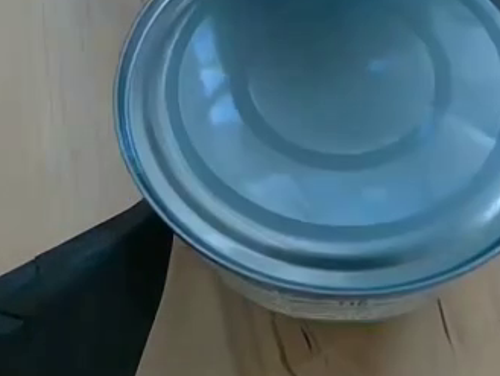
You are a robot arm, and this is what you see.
**Question:** Estimate the distance between the fingertips and the tin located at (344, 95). (in inches)
**Answer:** Approx. 1.2in

